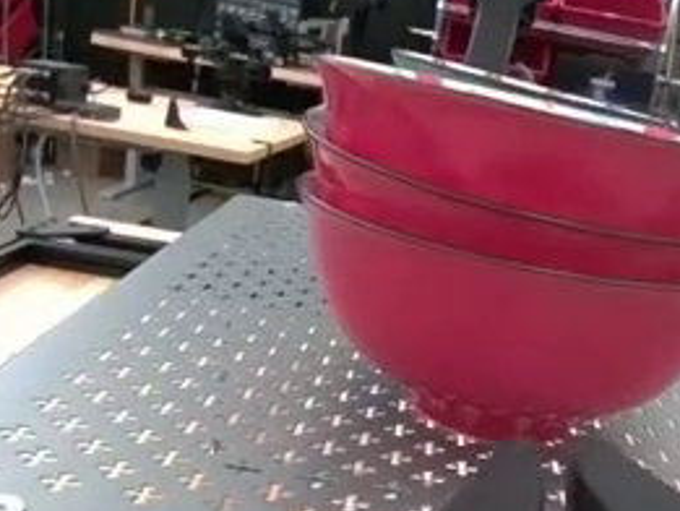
which is nearer, the spot at column 631, row 293 or the spot at column 147, row 79
Answer: The spot at column 631, row 293.
Which is further off, the spot at column 27, row 16 or the spot at column 173, row 460?
Answer: The spot at column 27, row 16.
Give the depth of the spot at column 657, row 337 relative to the camera. In centimeters, please.
Answer: 17.0 centimetres.
Can you tell me whether the spot at column 629, row 53 or the spot at column 175, row 449 is closer to the camera?
Answer: The spot at column 175, row 449.
Estimate the true distance between the spot at column 173, row 460 and the spot at column 147, row 79. In centimeters, please.
Answer: 434.6 centimetres.
Could you work out the distance between the spot at column 657, row 337 and the spot at column 175, row 449, in centimeters?
Answer: 10.7 centimetres.
How far is the spot at column 629, row 53 to the spot at column 631, row 293, in centimeters?
Answer: 471.0 centimetres.
